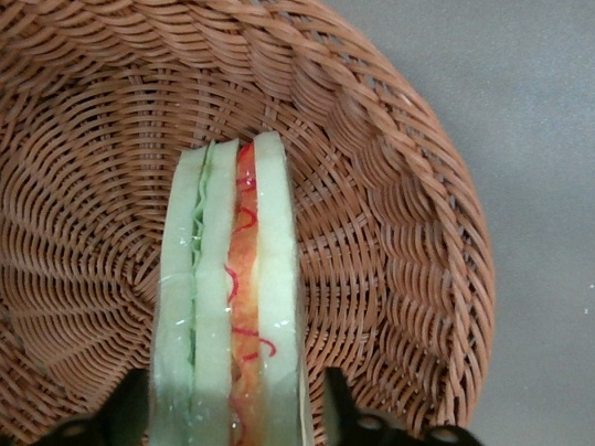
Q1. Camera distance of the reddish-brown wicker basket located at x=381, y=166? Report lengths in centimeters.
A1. 17.0 centimeters

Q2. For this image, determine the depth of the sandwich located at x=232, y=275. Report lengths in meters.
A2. 0.147 meters

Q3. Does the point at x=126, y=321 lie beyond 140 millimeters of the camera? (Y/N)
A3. Y

